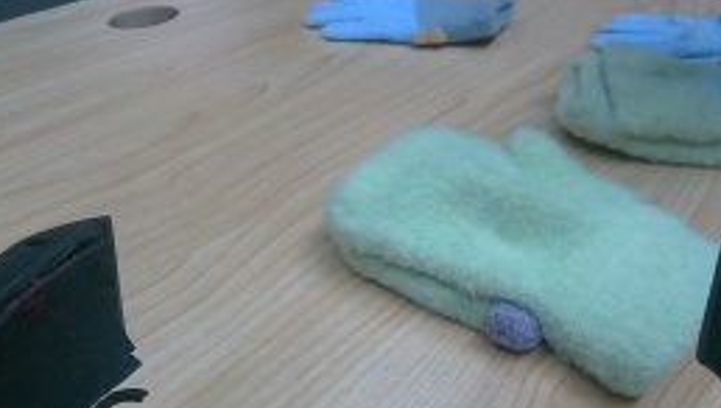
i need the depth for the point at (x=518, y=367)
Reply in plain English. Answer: Along the camera's viewing axis, the point at (x=518, y=367) is 16.1cm out.
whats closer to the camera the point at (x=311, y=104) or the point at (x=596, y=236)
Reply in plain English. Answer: Of the point at (x=311, y=104) and the point at (x=596, y=236), the shallower in depth is the point at (x=596, y=236).
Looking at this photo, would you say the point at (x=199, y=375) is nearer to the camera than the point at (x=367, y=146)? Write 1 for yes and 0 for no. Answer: 1
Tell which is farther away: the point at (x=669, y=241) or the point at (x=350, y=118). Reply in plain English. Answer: Seen from the camera, of the point at (x=669, y=241) and the point at (x=350, y=118) the further one is the point at (x=350, y=118).
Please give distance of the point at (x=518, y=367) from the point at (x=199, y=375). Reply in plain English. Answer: The straight-line distance between the point at (x=518, y=367) and the point at (x=199, y=375) is 8.6cm.
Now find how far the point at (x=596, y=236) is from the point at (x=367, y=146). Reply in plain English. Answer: The 3D distance between the point at (x=367, y=146) and the point at (x=596, y=236) comes to 11.3cm.
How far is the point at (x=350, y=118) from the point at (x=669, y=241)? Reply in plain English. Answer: The distance of the point at (x=350, y=118) from the point at (x=669, y=241) is about 15.5cm.
